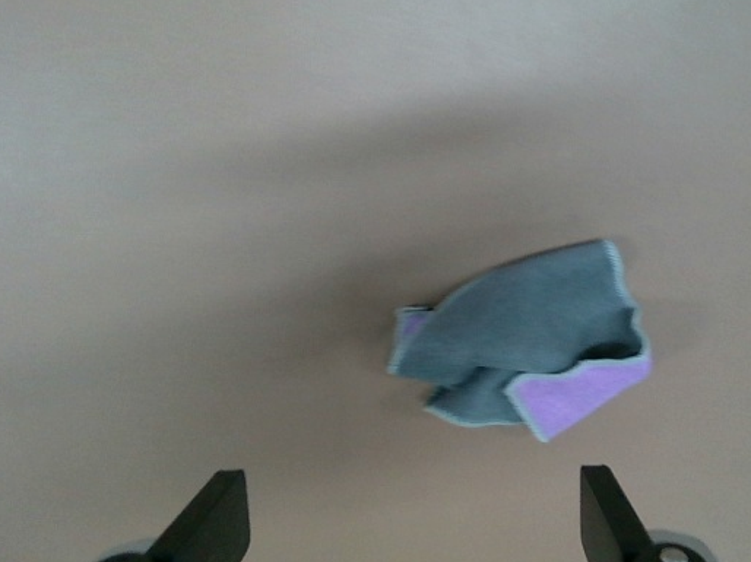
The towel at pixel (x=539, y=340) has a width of 0.154 meters.
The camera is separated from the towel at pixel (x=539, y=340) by 0.393 meters.
